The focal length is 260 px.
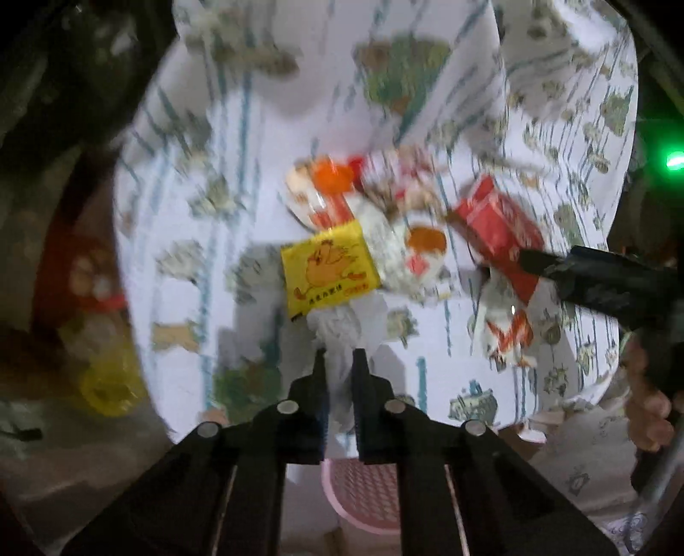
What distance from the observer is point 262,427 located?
68mm

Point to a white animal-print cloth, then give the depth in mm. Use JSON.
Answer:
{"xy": [193, 223], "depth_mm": 185}

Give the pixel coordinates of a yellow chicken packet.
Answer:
[327, 270]

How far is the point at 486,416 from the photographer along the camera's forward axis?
0.562 ft

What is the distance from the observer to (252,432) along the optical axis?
66mm

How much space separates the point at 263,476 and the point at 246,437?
0.020 m

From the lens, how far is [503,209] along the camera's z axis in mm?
183

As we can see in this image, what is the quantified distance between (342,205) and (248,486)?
0.185 m

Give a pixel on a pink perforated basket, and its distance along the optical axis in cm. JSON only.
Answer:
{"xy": [368, 496], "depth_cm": 30.4}

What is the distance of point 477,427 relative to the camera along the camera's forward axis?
0.063 metres

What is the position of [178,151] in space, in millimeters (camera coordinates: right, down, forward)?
(-134, -114, 166)

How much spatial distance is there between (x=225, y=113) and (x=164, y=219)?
9.7 centimetres

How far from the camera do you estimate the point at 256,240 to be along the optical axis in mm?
190

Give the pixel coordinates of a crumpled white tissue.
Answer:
[338,329]

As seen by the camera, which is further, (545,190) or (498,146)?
(545,190)

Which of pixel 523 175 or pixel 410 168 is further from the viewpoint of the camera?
pixel 523 175

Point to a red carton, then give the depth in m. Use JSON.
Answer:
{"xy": [498, 235], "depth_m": 0.184}

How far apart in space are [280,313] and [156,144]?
0.178m

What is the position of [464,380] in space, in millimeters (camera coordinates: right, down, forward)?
(97, 71, 178)

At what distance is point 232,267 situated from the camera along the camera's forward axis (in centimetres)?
18.3

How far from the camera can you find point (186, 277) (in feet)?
0.574
